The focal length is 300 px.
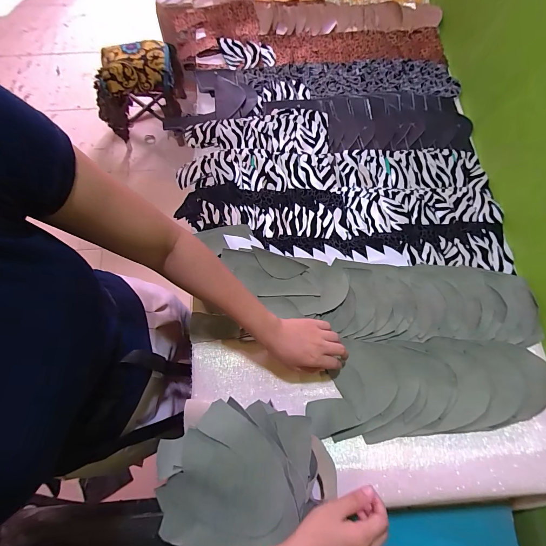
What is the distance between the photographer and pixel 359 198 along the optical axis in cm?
61.2

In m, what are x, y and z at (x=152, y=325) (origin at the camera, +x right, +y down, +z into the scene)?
(-0.207, 0.089, 0.522)

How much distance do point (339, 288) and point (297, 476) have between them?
0.295 metres

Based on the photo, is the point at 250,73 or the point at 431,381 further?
the point at 250,73

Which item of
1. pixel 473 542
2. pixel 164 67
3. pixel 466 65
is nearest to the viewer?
pixel 473 542

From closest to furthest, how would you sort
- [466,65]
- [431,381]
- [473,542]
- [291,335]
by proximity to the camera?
[291,335]
[431,381]
[473,542]
[466,65]

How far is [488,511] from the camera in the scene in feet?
1.875

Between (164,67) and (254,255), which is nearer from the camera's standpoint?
(254,255)

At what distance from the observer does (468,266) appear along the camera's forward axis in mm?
570

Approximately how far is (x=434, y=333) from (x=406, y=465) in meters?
0.215

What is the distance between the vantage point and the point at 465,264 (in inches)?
22.64

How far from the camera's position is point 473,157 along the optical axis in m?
0.651

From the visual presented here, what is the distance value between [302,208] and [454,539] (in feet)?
2.211

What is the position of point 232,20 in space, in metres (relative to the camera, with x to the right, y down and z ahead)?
(-0.105, -0.648, 0.783)

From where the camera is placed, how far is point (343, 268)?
22.09 inches

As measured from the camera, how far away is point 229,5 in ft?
2.639

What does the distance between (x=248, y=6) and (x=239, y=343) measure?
85.9 centimetres

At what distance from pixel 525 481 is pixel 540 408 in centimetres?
11.5

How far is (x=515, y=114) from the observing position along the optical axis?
0.597 m

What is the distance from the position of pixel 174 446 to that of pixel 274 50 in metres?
0.887

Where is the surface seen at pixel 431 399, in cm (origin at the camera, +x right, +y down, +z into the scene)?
(25.9, 20.7, 50.0)

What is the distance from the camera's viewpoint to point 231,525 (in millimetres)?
419

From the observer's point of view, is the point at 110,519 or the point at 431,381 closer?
the point at 431,381
